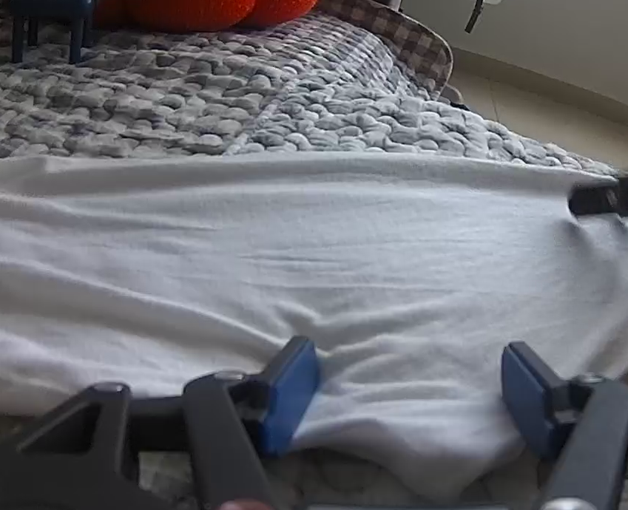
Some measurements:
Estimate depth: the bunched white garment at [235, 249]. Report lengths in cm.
20.1

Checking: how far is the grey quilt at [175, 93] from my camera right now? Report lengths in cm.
36.5

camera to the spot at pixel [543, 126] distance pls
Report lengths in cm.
176.3

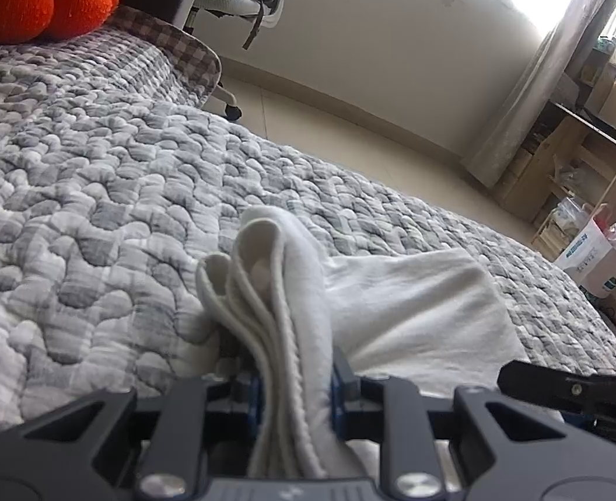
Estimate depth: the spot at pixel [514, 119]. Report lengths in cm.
213.9

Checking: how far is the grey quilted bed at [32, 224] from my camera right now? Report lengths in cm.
16.5

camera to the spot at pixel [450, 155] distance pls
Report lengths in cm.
245.2

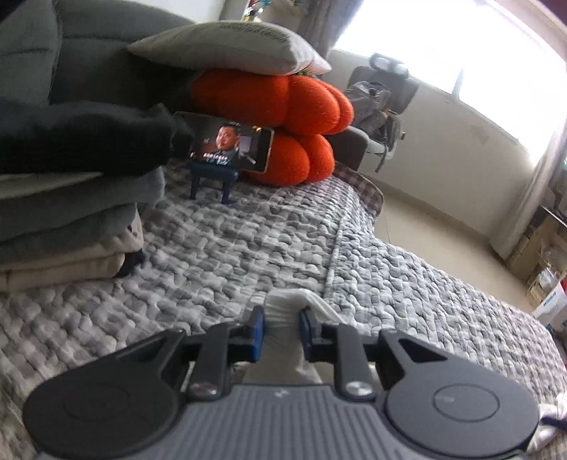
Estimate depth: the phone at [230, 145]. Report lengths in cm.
38.2

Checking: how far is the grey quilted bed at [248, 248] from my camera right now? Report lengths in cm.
32.8

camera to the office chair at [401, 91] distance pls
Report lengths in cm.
134.4

